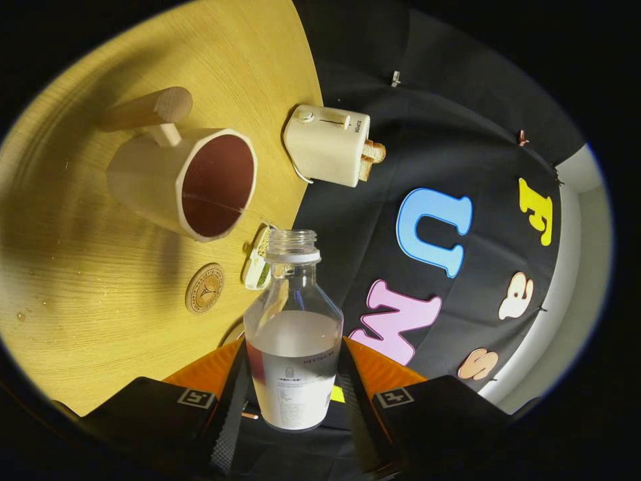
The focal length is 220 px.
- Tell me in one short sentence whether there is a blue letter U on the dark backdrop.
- Yes, there is a blue letter U on the dark backdrop.
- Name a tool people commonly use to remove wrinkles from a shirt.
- A clothes iron
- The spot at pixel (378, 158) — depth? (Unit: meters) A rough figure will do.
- 0.47 m
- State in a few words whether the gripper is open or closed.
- Closed around an object
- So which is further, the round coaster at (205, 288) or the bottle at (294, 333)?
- the round coaster
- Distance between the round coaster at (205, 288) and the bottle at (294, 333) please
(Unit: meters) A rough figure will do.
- 0.23 m
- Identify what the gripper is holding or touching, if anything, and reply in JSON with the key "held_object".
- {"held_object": "clear plastic bottle"}
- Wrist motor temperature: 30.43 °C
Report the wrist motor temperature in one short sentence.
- The wrist motor temperature is 30.43 °C.
